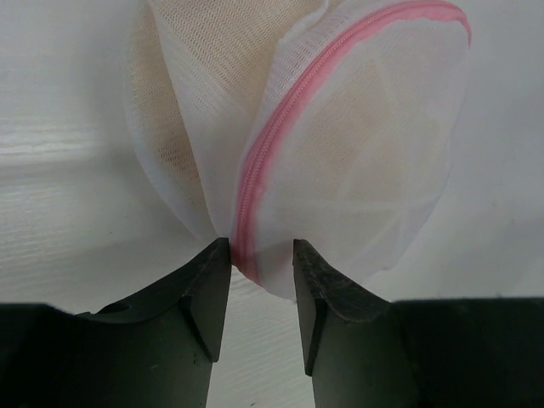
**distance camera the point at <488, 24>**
About 11.5 in from the camera.

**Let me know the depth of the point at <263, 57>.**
The point at <263, 57> sits about 7.0 in away.

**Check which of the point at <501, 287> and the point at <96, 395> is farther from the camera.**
The point at <501, 287> is deeper.

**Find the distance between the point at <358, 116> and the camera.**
I'd estimate 8.0 in.

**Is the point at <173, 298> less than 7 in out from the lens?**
yes

